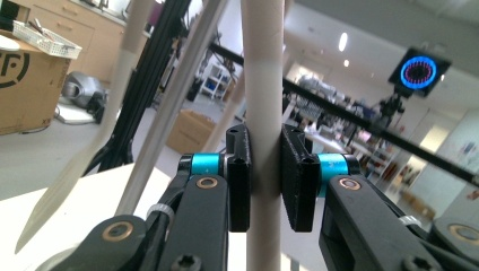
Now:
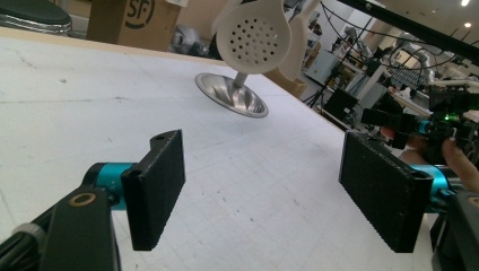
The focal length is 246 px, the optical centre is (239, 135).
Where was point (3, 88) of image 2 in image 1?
out of view
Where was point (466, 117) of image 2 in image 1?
out of view
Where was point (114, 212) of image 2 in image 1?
out of view
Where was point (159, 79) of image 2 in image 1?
out of view
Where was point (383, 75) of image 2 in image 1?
[293, 111]
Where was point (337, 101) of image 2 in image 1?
hidden
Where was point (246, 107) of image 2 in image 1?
out of view
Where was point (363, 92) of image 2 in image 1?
hidden
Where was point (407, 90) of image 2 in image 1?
[313, 126]
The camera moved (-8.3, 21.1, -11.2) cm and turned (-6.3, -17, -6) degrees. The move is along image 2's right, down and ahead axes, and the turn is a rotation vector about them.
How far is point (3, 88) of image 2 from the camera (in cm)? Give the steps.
Same point in image 1: out of view, so can't triangulate
Estimated depth ≈ 21.1 cm
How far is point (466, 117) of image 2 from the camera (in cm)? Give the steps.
Same point in image 1: out of view, so can't triangulate
Estimated depth ≈ 32.3 cm
